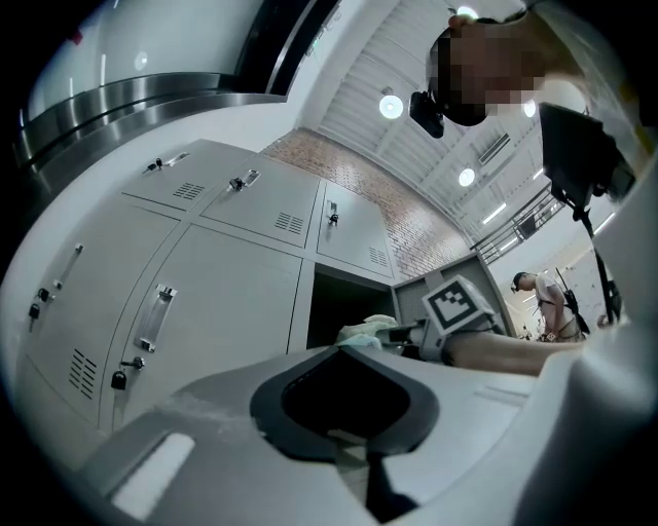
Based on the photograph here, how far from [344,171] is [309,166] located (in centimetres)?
62.8

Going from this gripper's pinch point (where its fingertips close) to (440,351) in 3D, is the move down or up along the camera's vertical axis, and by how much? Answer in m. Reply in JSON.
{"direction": "down", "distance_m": 0.059}

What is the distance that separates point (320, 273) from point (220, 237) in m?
0.237

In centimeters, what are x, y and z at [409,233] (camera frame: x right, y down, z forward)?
(98.1, -38.4, 179.8)

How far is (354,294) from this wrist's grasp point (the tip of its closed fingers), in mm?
343

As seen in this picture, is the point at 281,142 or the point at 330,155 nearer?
the point at 281,142

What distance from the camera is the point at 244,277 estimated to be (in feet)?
0.864

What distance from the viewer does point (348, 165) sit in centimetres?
227.7

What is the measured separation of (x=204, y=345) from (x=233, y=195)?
0.363 metres

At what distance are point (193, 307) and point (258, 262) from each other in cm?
14.3

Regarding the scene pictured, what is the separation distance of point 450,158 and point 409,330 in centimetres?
531.2

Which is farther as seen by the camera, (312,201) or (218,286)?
(312,201)

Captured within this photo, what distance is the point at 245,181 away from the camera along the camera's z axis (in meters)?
0.410

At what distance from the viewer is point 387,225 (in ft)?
5.314

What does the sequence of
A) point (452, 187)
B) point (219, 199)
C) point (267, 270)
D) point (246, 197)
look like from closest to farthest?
point (267, 270) < point (219, 199) < point (246, 197) < point (452, 187)

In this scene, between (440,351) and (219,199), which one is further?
(219,199)

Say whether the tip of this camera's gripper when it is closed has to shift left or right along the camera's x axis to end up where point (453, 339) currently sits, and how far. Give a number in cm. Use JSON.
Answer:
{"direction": "right", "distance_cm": 15.0}

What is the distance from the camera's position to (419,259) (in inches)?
61.07

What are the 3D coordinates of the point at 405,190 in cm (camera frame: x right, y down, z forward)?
(168.4, -167.6, 312.3)

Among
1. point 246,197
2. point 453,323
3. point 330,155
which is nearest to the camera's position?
point 453,323

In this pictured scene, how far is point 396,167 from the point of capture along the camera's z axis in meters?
3.617

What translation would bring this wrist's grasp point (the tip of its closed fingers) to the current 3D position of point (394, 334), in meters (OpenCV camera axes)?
(0.094, 0.060, 0.118)

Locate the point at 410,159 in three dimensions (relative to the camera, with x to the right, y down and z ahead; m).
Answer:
(2.161, -2.851, 3.474)

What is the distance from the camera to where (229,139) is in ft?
2.456

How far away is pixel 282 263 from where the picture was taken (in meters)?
0.317

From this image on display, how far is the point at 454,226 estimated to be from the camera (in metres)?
3.945

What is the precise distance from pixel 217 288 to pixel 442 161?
210.05 inches
